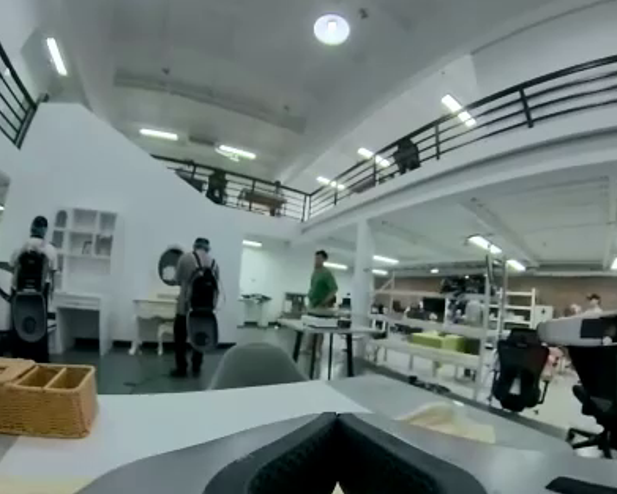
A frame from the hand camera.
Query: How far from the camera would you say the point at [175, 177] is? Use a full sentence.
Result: The point at [175, 177] has a depth from the camera of 144.2 in.
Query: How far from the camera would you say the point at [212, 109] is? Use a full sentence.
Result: The point at [212, 109] has a depth from the camera of 257.0 in.
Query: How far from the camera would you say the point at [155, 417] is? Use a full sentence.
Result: The point at [155, 417] has a depth from the camera of 14.4 in.
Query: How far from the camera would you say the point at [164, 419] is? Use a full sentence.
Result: The point at [164, 419] has a depth from the camera of 14.5 in.
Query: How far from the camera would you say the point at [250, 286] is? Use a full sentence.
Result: The point at [250, 286] has a depth from the camera of 250.2 in.
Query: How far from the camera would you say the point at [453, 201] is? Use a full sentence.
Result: The point at [453, 201] has a depth from the camera of 111.9 in.
